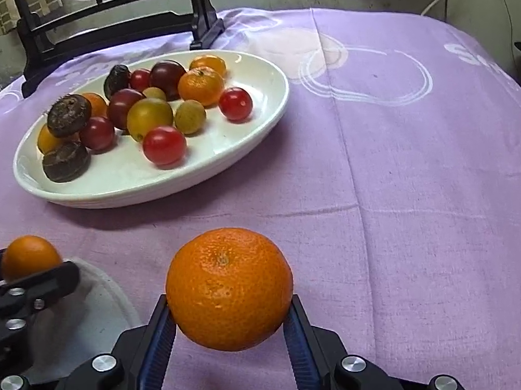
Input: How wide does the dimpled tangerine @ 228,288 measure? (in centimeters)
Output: Close to 4.5 cm.
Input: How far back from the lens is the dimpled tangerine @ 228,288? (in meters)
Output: Around 0.100 m.
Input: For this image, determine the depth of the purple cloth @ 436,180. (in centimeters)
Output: Close to 19.0 cm.
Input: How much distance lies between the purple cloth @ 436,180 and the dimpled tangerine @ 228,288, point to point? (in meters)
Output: It comes to 0.179 m.
